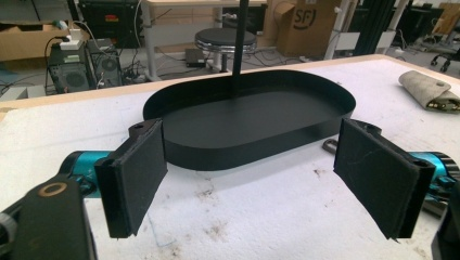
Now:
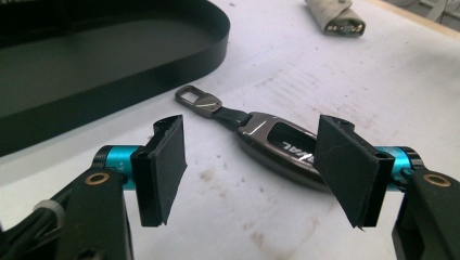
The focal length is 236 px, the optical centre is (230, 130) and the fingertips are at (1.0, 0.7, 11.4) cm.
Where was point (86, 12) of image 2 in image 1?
[245, 84]
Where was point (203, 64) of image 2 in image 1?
[336, 125]
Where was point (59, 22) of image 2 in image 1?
[230, 90]
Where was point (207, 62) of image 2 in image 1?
[338, 123]
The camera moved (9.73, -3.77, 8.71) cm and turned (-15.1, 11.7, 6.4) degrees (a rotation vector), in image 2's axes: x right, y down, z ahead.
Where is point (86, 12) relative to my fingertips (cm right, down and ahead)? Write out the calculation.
In image 1: (245, 84)
Lens distortion: small
With the camera's turn undone = (245, 84) rotated by (15.1, -11.7, -6.4) degrees = (186, 15)
Disparity in x = 186 − 86 = 100 px
Pixels from centre = 186 − 230 = -44 px
Depth = (focal length × move right − pixels from centre × move ahead) / disparity = (236 × 9.73 − (-44) × 8.71) / 100 = (2296.28 − (-383.24)) / 100 = 2679.52 / 100 = 26.8 cm
Right of the camera ≈ -16.5 cm
Down from the camera ≈ -13.5 cm
From the fingertips = (right, down, depth) − fingertips = (-16.5, -13.5, 26.8) − (1.0, 0.7, 11.4) = (-17.5, -14.2, 15.4) cm
Between the fingers? no
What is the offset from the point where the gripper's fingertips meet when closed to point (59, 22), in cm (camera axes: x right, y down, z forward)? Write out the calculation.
In image 1: (230, 90)
Lens distortion: small
With the camera's turn undone = (230, 90) rotated by (15.1, -11.7, -6.4) degrees = (170, 23)
Disparity in x = 170 − 59 = 111 px
Pixels from centre = 170 − 230 = -60 px
Depth = (focal length × move right − pixels from centre × move ahead) / disparity = (236 × 9.73 − (-60) × 8.71) / 111 = (2296.28 − (-522.6)) / 111 = 2818.88 / 111 = 25.4 cm
Right of the camera ≈ -18.6 cm
Down from the camera ≈ -11.8 cm
From the fingertips = (right, down, depth) − fingertips = (-18.6, -11.8, 25.4) − (1.0, 0.7, 11.4) = (-19.6, -12.5, 14.0) cm
Between the fingers? no
